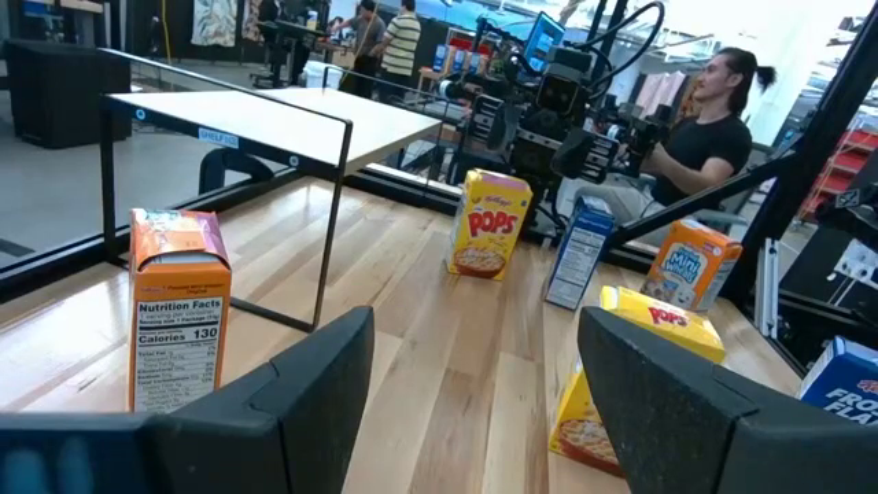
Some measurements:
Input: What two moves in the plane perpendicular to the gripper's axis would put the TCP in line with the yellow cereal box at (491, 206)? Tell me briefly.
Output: It's 4.7 cm right and 7.4 cm down.
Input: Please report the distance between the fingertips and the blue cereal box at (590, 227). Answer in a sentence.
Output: The straight-line distance between the gripper tips and the blue cereal box at (590, 227) is 42.0 cm.
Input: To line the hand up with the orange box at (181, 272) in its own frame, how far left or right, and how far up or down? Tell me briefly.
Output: Go 12.9 cm left and 2.2 cm down.
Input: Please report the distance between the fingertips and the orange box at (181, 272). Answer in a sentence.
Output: The straight-line distance between the gripper tips and the orange box at (181, 272) is 15.8 cm.
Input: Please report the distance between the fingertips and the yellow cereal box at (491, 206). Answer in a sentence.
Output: The straight-line distance between the gripper tips and the yellow cereal box at (491, 206) is 42.1 cm.
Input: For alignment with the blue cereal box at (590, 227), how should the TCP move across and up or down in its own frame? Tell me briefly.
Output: It's 15.5 cm right and 8.9 cm down.
